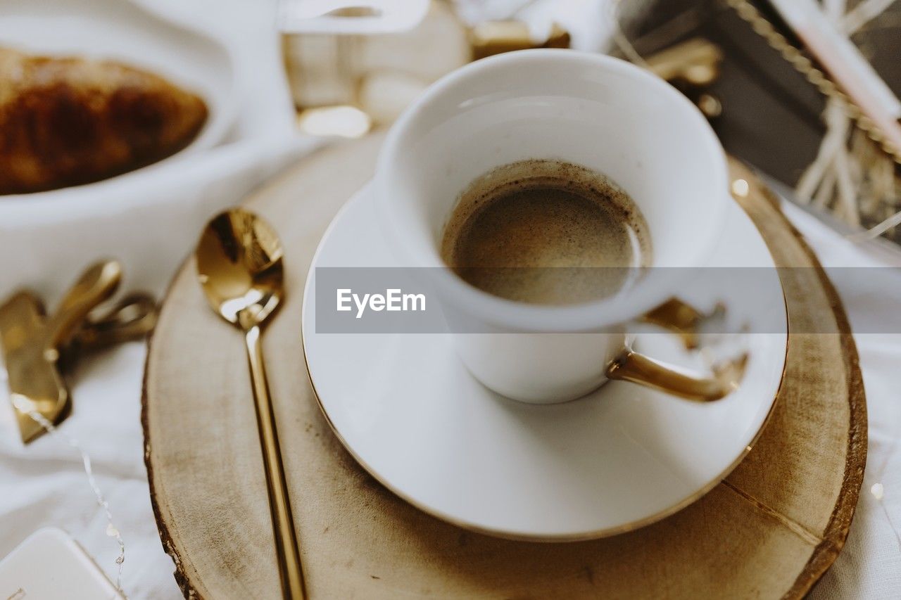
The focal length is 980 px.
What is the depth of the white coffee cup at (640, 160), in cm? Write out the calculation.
Opposite edges: (550, 48), (550, 403)
Physical size across the view ~ 8.9 cm
Size in the image = 403 - 48 = 355 px
Depth = focal length * physical size / size in the image = 980 * 8.9 / 355 = 24.6 cm
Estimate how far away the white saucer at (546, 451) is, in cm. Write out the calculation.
Opposite edges: (302, 296), (744, 455)
Physical size across the view ~ 12.3 cm
Size in the image = sqrt((744 - 302)**2 + (455 - 296)**2) = 470 px
Depth = focal length * physical size / size in the image = 980 * 12.3 / 470 = 25.6 cm
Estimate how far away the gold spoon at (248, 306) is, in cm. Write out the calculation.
Opposite edges: (255, 212), (282, 597)
Physical size across the view ~ 11.9 cm
Size in the image = sqrt((282 - 255)**2 + (597 - 212)**2) = 386 px
Depth = focal length * physical size / size in the image = 980 * 11.9 / 386 = 30.2 cm
